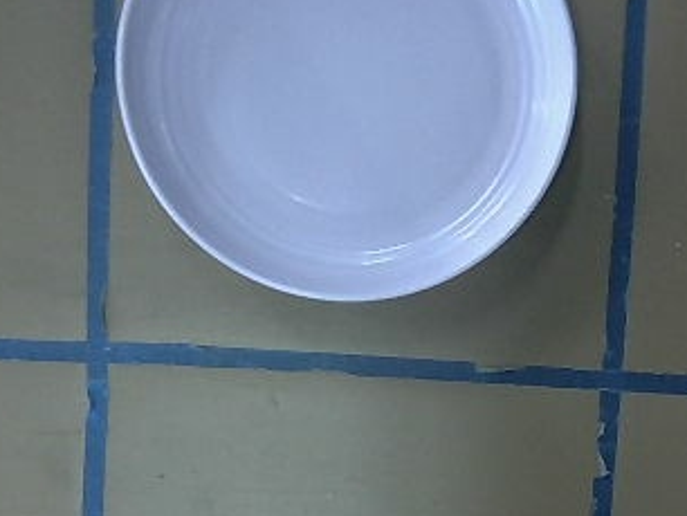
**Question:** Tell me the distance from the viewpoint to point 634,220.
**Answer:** 48.5 centimetres

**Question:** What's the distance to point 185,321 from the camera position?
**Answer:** 50.0 centimetres

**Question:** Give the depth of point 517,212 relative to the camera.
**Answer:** 46.8 centimetres

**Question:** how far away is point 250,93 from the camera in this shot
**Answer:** 49.4 centimetres

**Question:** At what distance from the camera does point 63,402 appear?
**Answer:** 50.4 centimetres

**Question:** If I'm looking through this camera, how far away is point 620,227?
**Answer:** 48.5 centimetres

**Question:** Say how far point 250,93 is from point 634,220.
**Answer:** 18.8 centimetres

